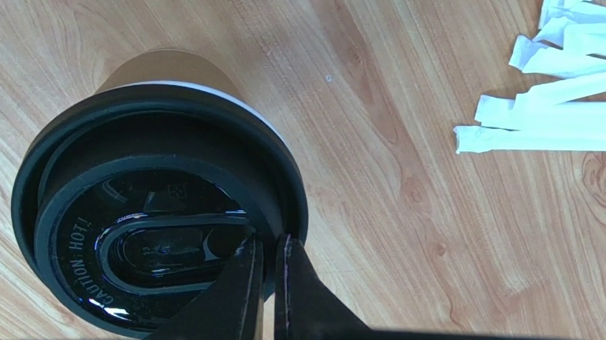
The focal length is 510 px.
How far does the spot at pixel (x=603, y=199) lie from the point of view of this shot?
31.8 cm.
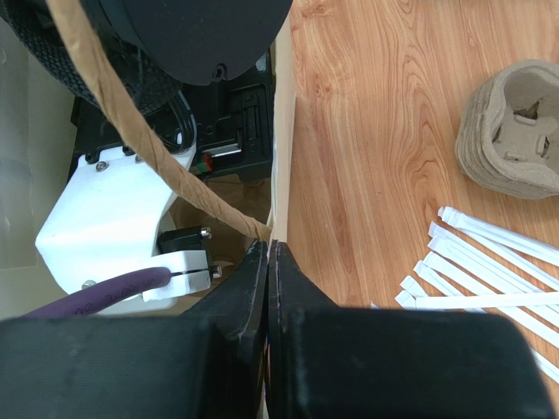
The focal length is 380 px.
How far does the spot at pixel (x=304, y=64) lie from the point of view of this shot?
40.6 cm.
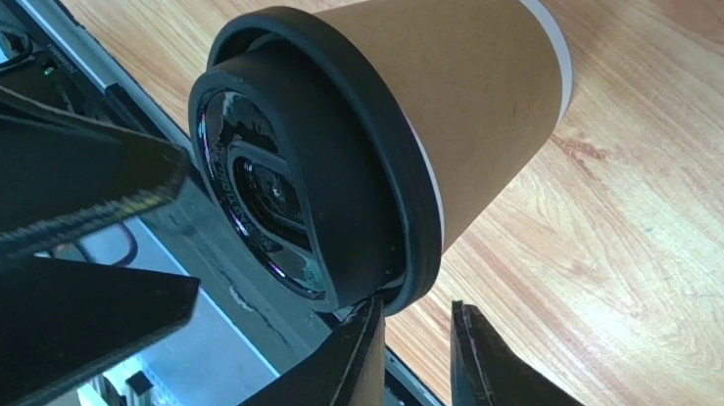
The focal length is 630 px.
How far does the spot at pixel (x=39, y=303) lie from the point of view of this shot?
16.2 cm.
